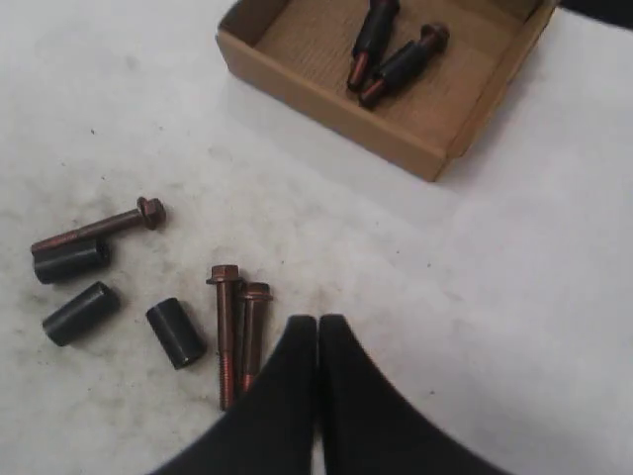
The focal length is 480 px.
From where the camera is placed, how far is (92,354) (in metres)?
0.257

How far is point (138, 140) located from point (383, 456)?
0.910 ft

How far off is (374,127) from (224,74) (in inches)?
4.46

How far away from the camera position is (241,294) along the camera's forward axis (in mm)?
254

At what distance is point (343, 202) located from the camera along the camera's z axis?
11.39 inches

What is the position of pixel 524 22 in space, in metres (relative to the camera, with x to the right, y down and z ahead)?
(0.142, -0.132, 0.335)

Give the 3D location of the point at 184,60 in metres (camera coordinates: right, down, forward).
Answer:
(-0.088, -0.102, 0.323)

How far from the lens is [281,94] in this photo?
302 mm

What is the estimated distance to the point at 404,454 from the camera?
0.064 meters

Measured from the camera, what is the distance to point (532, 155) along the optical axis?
0.301 m

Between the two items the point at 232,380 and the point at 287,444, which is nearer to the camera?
the point at 287,444

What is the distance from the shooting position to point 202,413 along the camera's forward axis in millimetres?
248

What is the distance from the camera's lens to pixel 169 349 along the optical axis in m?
0.246

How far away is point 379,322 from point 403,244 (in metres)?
0.047

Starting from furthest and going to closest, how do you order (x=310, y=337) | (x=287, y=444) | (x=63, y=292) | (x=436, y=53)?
1. (x=436, y=53)
2. (x=63, y=292)
3. (x=310, y=337)
4. (x=287, y=444)

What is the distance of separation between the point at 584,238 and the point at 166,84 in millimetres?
272

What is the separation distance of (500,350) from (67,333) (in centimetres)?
22.5

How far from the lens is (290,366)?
0.090 meters

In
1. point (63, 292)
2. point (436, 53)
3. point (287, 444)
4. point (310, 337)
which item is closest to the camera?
point (287, 444)

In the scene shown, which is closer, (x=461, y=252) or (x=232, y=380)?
(x=232, y=380)

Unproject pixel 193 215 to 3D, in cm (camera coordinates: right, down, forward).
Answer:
(-7.3, 0.0, 28.5)

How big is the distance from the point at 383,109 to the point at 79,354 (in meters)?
0.225

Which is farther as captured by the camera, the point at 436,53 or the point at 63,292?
the point at 436,53
